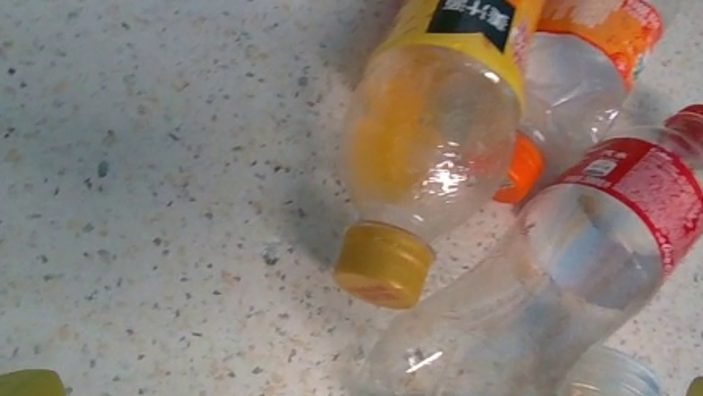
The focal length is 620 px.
which one's actually smaller, the yellow cap at (383, 263) or the bottle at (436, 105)?
yellow cap

To get to the bottle, does the yellow cap at (383, 263) need to travel up or down in the frame?
up

